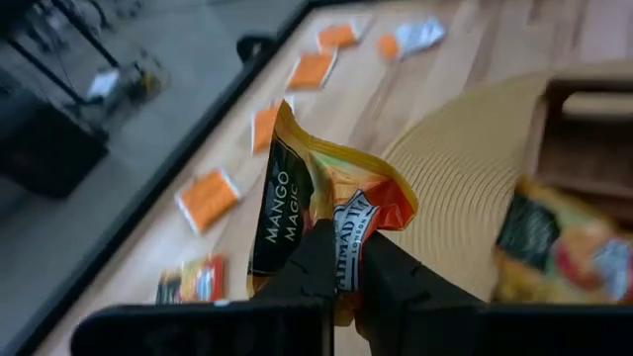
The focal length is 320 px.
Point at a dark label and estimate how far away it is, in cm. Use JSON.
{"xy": [284, 222], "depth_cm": 10.4}
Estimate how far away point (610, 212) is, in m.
0.189
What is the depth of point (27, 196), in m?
2.402
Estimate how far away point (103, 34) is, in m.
3.242
